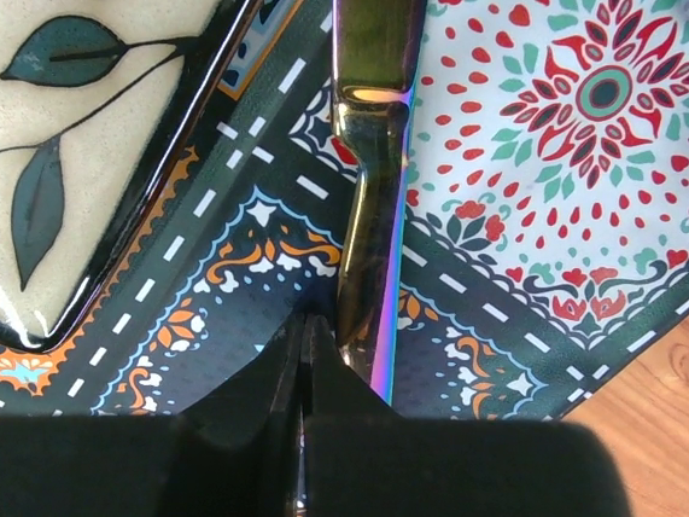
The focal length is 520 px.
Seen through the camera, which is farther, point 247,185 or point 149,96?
point 247,185

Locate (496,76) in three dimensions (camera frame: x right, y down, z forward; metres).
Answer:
(0.034, -0.041, 0.118)

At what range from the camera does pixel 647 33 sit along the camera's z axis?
0.12 metres

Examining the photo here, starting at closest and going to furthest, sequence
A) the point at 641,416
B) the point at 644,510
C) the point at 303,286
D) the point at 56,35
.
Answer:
the point at 56,35 < the point at 303,286 < the point at 641,416 < the point at 644,510

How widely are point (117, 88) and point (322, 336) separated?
0.07 metres

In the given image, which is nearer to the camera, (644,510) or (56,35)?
(56,35)

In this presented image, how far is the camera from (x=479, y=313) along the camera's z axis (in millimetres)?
149

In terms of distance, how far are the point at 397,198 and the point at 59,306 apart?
0.09m

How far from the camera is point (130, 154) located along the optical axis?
0.351 feet

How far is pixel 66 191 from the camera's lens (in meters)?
0.11

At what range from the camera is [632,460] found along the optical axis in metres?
0.18

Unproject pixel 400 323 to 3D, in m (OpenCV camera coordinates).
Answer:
(0.016, 0.019, 0.150)

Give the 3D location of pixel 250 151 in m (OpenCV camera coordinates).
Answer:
(-0.023, -0.026, 0.125)

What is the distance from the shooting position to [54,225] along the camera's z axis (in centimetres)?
11.7

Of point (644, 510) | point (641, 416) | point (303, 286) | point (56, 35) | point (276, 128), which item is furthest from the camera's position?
point (644, 510)

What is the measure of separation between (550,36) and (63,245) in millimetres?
120

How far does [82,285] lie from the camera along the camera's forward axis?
0.12 metres

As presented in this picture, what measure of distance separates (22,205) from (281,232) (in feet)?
0.20

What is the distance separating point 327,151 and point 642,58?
0.07 meters

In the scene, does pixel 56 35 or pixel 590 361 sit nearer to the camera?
pixel 56 35

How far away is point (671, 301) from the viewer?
143mm

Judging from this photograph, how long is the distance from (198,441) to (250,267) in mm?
103

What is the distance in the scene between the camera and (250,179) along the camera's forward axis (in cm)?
12.8
